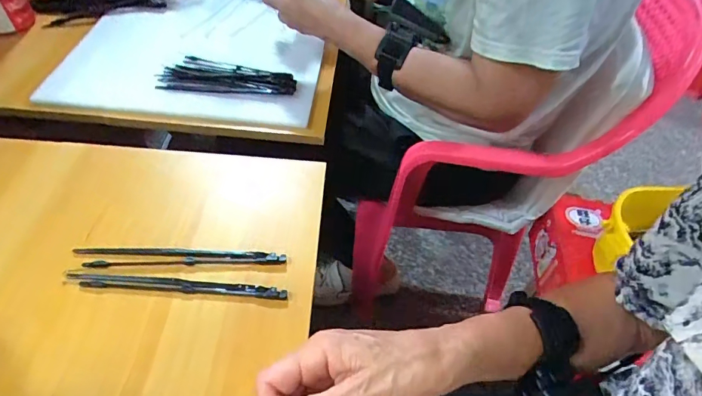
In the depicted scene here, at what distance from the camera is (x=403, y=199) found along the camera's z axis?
0.670 m

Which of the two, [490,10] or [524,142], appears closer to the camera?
[490,10]

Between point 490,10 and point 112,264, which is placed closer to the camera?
point 112,264

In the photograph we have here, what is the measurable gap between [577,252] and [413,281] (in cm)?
43.6

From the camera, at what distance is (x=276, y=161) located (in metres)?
0.484

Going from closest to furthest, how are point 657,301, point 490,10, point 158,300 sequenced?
point 657,301, point 158,300, point 490,10

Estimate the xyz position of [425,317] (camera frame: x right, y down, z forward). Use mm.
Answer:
(165, 264, 940)

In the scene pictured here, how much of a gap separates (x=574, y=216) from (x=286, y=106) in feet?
1.525

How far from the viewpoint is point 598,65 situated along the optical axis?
1.724ft

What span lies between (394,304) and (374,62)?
576 mm

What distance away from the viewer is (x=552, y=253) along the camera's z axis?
2.117 feet

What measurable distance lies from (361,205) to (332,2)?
341mm

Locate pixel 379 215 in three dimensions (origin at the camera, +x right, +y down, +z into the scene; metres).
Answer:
(0.049, 0.029, 0.732)

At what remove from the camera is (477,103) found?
0.525 metres

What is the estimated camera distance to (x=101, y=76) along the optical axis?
603 millimetres

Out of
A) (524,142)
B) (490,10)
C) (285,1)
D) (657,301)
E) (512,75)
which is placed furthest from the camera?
(524,142)

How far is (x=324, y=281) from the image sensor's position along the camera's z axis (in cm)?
90.9

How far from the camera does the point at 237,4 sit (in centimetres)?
74.3

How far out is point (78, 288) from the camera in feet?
1.187

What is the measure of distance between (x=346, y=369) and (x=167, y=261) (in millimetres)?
213

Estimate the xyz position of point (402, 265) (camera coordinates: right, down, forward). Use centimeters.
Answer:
(12.5, 16.3, 102.3)

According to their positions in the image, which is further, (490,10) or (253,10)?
(253,10)

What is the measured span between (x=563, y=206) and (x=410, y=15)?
1.230ft
